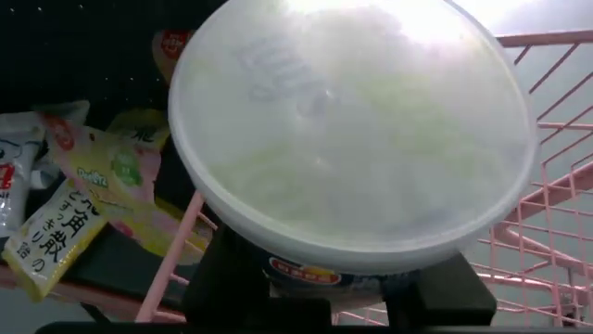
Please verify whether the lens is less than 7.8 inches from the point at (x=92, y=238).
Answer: No.
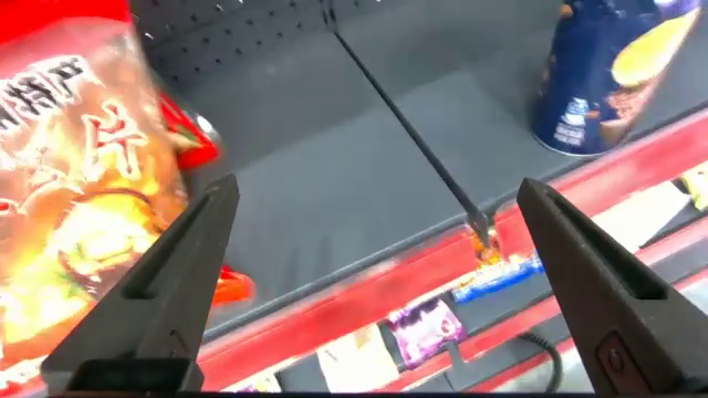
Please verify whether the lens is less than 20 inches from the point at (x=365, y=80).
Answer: Yes.
